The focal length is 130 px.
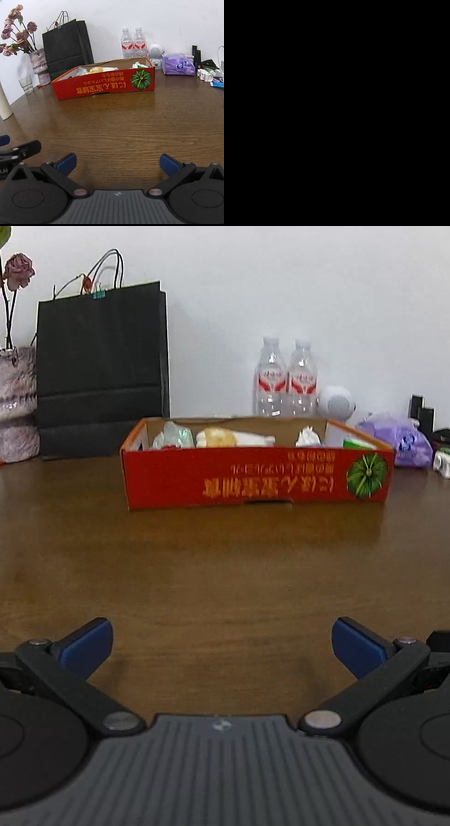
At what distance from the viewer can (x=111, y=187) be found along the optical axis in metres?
0.139

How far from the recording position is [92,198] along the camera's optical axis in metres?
0.047

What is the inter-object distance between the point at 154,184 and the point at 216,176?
89 millimetres

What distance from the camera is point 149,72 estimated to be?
33.2 centimetres

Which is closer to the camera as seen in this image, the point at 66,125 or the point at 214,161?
the point at 214,161

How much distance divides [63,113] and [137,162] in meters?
0.248

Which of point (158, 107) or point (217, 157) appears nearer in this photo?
point (217, 157)

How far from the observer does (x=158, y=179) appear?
0.137 m

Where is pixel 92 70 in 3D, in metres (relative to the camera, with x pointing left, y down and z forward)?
(0.079, -0.164, 0.486)

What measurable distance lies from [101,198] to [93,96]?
1.189ft

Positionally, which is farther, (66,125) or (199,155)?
(66,125)

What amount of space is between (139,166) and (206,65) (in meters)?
0.663

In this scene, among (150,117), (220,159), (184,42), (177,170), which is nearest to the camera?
(177,170)

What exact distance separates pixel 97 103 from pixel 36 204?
0.312m

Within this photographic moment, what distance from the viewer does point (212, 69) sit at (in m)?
0.480

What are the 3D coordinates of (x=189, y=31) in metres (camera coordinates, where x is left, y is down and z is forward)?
(-0.407, -0.453, 0.499)

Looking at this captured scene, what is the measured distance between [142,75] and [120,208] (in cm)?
34.0

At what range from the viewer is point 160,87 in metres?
0.379

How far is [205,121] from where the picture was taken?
208 millimetres

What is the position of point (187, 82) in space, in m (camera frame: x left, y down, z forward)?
(-0.268, -0.113, 0.398)

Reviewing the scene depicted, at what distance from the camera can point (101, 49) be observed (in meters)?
0.672

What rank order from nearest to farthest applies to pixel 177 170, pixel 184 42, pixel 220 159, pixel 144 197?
pixel 144 197
pixel 177 170
pixel 220 159
pixel 184 42

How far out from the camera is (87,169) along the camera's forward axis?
0.170 meters
